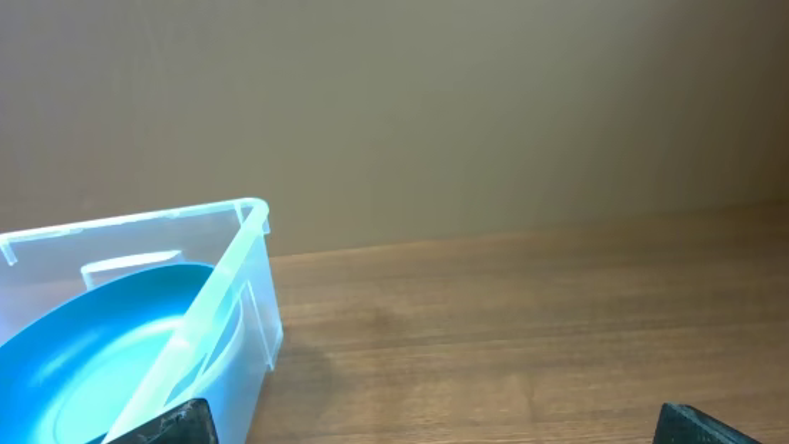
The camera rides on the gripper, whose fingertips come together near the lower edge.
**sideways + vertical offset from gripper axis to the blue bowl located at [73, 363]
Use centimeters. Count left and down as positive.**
31.8, 17.3

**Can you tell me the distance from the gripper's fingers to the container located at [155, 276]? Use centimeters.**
42.4

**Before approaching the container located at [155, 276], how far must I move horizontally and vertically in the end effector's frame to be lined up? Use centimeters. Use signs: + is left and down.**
27.1, 12.3

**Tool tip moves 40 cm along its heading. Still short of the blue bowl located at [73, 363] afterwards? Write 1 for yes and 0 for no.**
0

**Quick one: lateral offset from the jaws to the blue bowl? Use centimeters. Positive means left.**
31.8

